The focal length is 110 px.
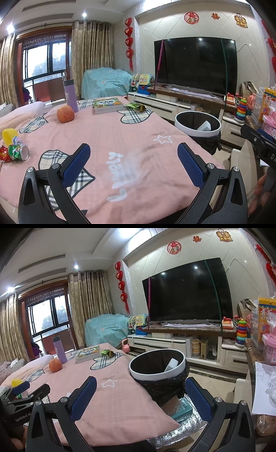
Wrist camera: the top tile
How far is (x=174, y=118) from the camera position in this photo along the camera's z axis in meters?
1.306

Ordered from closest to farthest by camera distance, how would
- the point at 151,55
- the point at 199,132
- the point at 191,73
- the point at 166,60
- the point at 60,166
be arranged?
the point at 60,166, the point at 199,132, the point at 191,73, the point at 166,60, the point at 151,55

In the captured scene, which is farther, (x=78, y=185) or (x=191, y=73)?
(x=191, y=73)

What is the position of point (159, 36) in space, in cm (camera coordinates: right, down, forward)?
(47.3, -134.3, 146.9)

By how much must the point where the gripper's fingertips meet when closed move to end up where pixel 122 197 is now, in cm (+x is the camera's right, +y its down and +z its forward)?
(-1.8, 11.6, 1.5)

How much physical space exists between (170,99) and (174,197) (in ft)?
4.370

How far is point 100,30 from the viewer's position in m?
2.057

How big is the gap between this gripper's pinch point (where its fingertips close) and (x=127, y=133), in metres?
0.230

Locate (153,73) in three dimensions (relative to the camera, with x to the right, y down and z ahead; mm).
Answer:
(381, -708, 1789)

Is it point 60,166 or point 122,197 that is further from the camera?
point 122,197

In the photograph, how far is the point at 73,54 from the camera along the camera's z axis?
189.3 centimetres

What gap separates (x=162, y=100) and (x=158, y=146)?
1197mm

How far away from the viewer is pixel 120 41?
223.4cm

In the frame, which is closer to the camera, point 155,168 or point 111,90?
point 155,168

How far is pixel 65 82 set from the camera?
1.600ft

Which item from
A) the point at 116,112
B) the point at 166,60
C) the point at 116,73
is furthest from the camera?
the point at 116,73

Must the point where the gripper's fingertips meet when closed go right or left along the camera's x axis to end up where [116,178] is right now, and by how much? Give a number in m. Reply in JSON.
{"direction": "left", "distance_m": 0.033}

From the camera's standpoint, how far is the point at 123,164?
0.750 feet

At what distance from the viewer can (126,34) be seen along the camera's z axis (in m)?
1.781

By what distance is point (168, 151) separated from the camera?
26.3 centimetres

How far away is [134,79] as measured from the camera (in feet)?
6.160

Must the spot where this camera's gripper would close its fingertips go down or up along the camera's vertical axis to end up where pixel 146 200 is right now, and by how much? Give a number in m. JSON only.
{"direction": "down", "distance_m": 0.117}

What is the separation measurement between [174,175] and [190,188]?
0.048 meters

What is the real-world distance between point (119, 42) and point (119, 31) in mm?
323

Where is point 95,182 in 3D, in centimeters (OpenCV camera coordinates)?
(-7.7, 14.2, 17.5)

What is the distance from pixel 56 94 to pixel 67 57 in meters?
1.670

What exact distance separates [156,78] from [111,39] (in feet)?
6.731
